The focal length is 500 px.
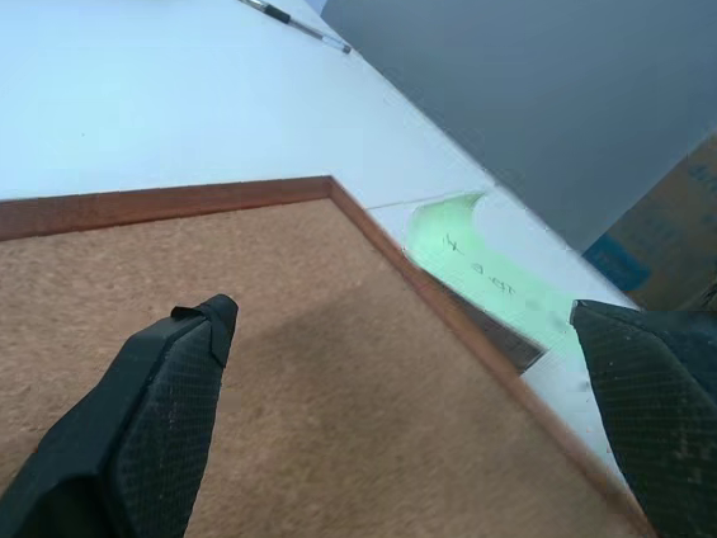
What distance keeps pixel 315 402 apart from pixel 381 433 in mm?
30

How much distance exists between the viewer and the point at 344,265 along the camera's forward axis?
269 millimetres

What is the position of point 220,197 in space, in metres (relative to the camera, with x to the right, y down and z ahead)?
(-0.070, -0.036, 0.252)

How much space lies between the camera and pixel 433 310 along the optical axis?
0.930 feet

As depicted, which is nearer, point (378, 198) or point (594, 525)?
point (594, 525)

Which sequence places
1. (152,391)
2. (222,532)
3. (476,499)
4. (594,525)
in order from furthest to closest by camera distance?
1. (594,525)
2. (476,499)
3. (222,532)
4. (152,391)

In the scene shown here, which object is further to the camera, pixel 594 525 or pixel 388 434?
pixel 594 525

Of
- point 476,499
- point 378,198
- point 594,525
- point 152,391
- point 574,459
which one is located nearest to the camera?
point 152,391

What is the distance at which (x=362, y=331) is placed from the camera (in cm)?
23.7

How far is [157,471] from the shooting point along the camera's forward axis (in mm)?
67

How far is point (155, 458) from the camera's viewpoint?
2.60 inches

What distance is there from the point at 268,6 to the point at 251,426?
1.680 feet

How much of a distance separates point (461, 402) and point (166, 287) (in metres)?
0.144

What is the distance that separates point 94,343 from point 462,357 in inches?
7.00

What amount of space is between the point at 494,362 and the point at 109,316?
195 millimetres

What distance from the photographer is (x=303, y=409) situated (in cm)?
18.8

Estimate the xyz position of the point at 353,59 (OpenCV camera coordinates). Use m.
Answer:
(-0.006, -0.262, 0.622)

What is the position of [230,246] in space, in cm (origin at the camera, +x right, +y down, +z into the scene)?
(-5.9, -1.0, 23.2)

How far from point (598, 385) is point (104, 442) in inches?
3.24

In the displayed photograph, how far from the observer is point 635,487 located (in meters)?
0.078

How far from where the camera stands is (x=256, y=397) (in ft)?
0.592

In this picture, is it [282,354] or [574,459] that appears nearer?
[282,354]

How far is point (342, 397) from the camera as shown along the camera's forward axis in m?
0.202
